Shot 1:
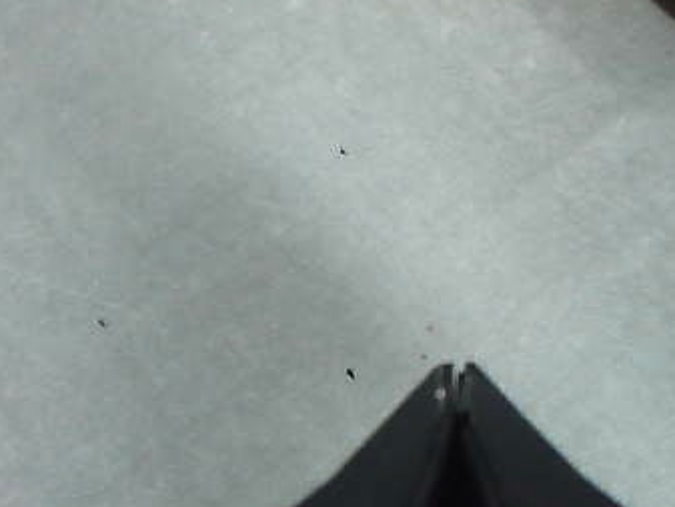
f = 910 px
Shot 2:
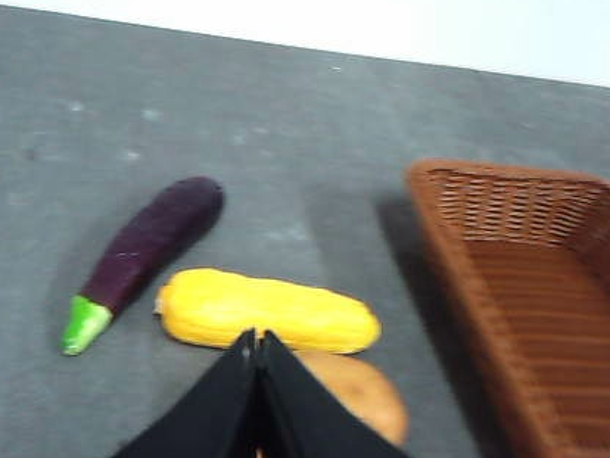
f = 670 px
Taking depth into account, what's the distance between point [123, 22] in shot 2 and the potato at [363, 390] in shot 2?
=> 55 centimetres
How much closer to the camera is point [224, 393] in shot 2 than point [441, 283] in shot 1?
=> 34 centimetres
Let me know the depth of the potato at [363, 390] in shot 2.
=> 33 centimetres
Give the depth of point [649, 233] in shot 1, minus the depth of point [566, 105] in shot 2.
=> -40 centimetres
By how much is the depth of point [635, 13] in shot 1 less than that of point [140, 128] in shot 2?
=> 8 centimetres
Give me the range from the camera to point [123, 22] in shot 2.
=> 72 centimetres
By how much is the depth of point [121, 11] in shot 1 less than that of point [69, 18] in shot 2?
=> 16 centimetres
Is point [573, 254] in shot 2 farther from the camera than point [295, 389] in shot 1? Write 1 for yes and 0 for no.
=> 1
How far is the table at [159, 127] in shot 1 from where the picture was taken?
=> 50 centimetres
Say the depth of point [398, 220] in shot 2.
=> 55 centimetres
